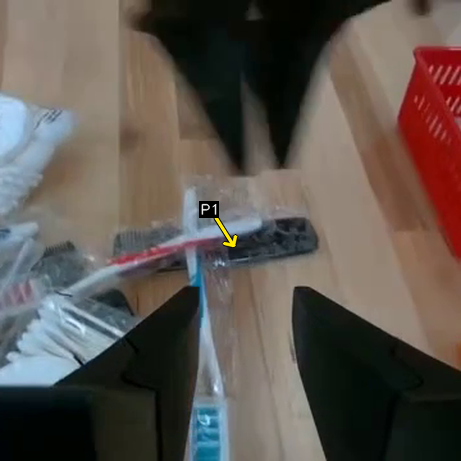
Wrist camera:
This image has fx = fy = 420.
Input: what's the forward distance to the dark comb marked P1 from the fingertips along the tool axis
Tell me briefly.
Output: 0.140 m forward.
